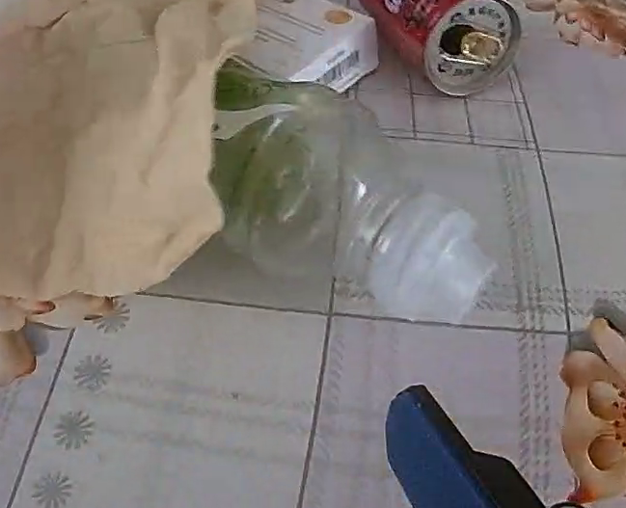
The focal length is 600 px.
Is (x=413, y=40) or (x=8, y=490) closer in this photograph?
(x=8, y=490)

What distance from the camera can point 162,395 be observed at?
20.9cm

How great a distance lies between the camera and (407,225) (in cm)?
20.5

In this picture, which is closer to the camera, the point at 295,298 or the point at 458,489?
the point at 458,489

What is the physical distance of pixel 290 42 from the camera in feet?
0.946

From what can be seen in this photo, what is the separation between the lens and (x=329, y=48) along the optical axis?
0.283 meters

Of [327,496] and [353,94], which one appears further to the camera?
[353,94]

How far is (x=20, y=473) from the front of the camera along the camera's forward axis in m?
0.189

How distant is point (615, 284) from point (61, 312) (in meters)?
0.235

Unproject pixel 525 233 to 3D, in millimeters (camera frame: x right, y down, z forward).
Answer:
(94, -8, 251)

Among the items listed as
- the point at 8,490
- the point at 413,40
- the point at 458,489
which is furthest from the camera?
the point at 413,40

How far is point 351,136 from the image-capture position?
0.673ft

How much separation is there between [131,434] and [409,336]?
0.353ft

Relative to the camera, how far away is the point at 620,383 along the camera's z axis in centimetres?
20.7

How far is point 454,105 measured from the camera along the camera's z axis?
0.303 metres

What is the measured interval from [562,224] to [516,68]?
0.113 meters

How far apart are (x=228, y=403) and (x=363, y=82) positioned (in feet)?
0.622

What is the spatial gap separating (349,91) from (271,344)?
0.154 m

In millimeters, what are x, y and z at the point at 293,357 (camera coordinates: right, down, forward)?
(-6, 38, 218)

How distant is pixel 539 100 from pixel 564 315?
132mm

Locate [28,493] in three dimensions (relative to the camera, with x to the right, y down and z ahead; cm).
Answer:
(-9.7, 8.8, 18.4)

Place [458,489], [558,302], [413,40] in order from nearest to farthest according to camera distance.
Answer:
[458,489]
[558,302]
[413,40]

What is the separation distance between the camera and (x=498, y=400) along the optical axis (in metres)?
0.207
